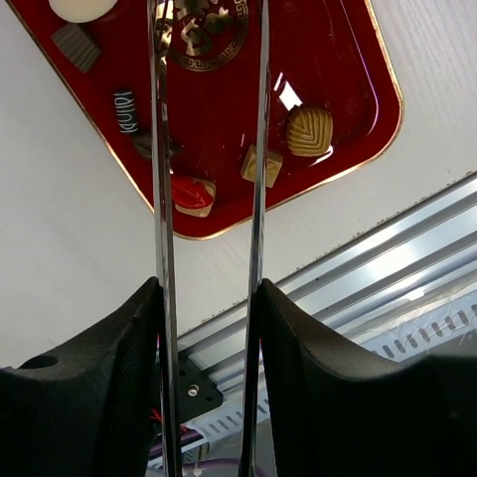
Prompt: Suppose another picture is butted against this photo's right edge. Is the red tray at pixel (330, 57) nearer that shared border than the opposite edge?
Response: yes

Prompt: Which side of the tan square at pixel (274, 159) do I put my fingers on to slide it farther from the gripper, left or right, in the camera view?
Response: left

